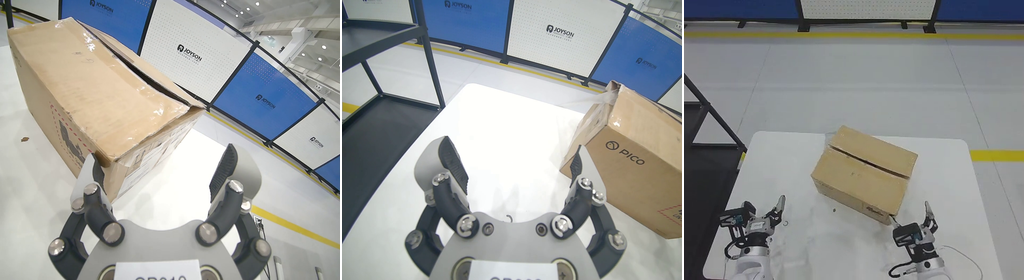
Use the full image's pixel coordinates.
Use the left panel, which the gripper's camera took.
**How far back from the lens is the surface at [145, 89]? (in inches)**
The depth is 7.1 in.

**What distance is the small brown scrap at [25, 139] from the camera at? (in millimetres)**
About 244 mm from the camera.

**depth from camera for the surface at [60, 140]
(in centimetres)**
Around 19.7 cm.

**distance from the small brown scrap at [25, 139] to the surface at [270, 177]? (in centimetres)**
Close to 240.9 cm.

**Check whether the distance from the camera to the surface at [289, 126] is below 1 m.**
nope

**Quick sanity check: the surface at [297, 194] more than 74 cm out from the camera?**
yep

